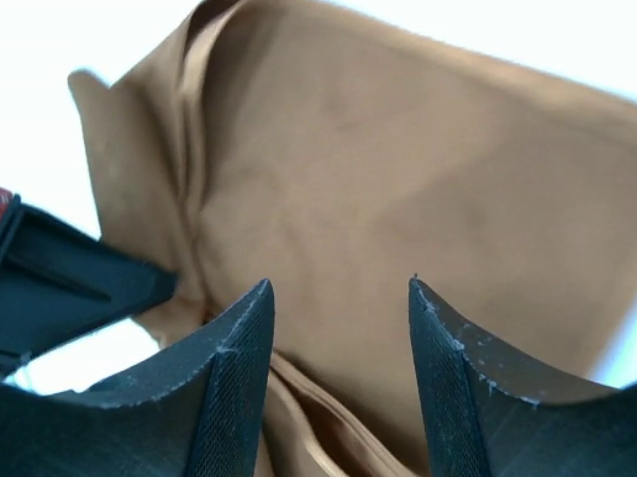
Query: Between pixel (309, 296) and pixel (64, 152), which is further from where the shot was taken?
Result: pixel (64, 152)
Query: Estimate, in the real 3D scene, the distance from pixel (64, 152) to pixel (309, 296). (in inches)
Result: approximately 7.2 in
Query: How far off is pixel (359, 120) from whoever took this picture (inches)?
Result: approximately 8.5 in
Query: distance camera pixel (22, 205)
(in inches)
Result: approximately 8.2 in
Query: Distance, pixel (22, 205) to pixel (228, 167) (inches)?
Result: approximately 3.7 in
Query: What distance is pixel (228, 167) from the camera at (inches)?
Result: approximately 10.1 in
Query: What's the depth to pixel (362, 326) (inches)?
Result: approximately 9.0 in
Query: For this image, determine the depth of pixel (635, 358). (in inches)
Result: approximately 6.6 in
